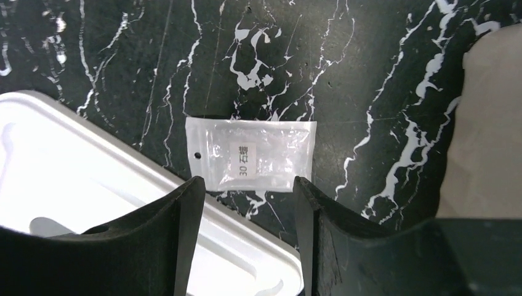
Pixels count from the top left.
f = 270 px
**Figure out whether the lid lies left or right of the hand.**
left

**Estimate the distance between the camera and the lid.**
~21.0 cm

